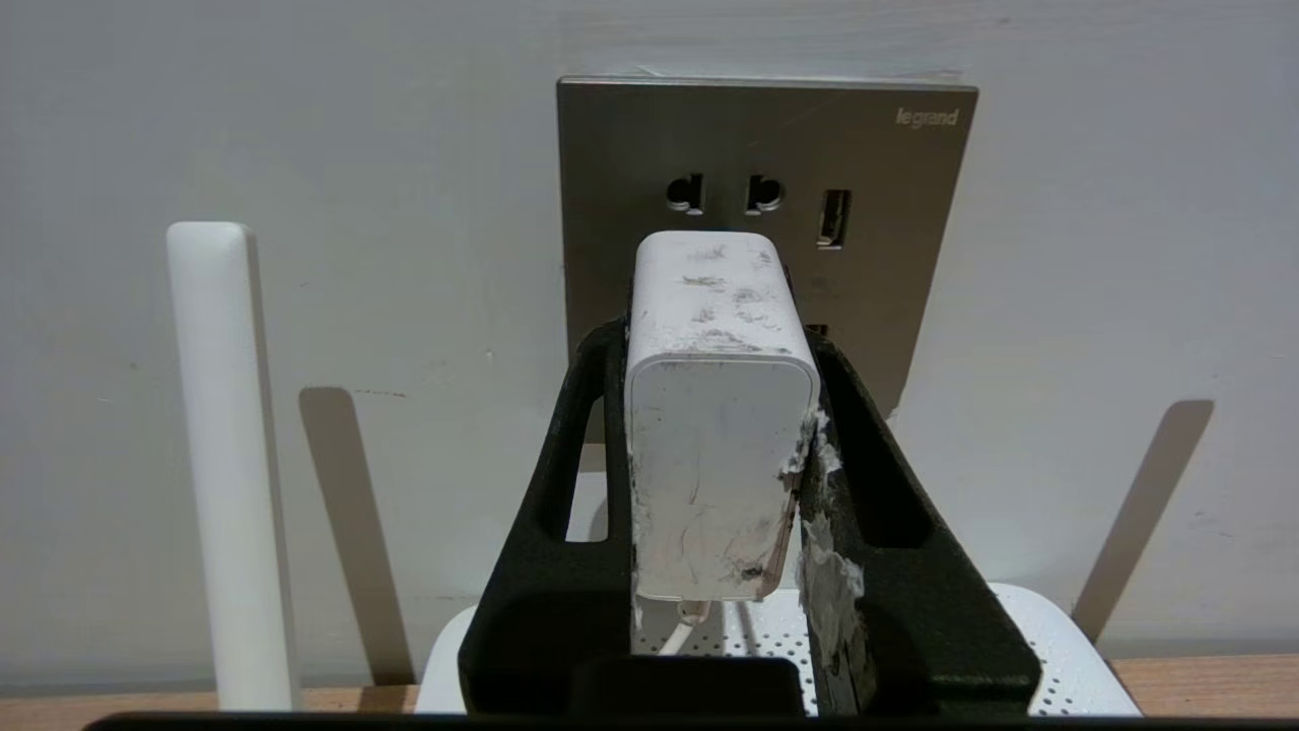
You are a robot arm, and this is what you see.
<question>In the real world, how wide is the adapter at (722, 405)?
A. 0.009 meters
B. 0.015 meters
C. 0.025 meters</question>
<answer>C</answer>
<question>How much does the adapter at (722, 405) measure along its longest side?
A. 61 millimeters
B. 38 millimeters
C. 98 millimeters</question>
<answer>A</answer>
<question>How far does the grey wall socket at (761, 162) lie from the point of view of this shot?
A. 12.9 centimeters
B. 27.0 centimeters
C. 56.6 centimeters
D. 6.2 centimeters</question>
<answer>A</answer>
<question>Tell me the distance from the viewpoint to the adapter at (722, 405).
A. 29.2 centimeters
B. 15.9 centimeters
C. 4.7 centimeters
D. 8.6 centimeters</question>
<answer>D</answer>
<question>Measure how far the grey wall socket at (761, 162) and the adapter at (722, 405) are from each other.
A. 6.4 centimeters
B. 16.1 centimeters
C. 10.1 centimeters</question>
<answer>A</answer>
